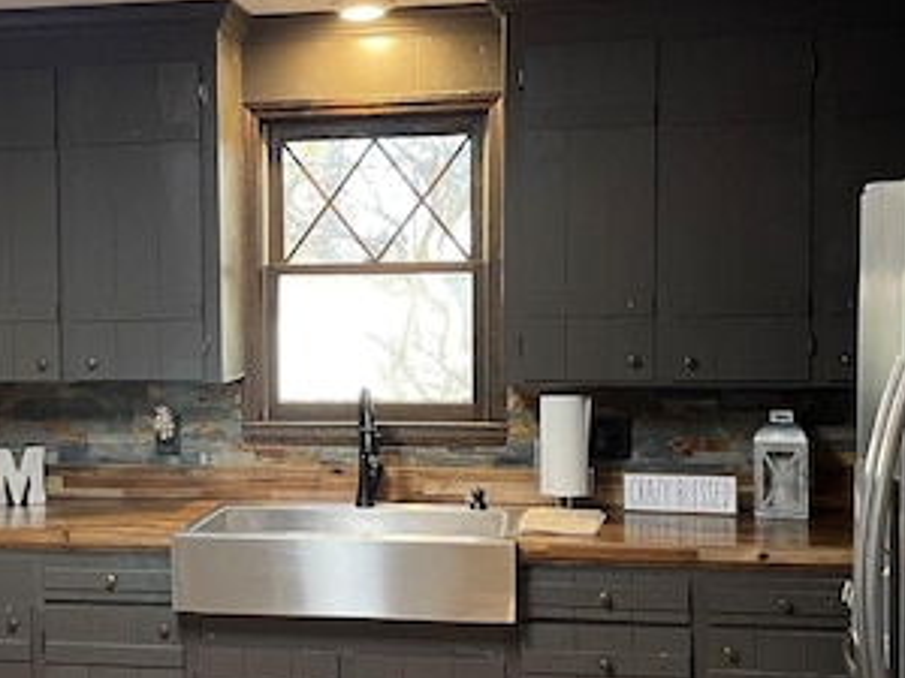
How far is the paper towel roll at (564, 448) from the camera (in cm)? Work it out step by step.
Endpoints: (567, 393), (566, 504)
Actual span: about 30.3 cm
Span in pixels = sqrt((567 - 566)^2 + (504 - 393)^2) = 111 px
Focal length: about 1380 px
Distance from the camera = focal length * actual span / span in pixels = 1380 * 30.3 / 111 = 376.7 cm
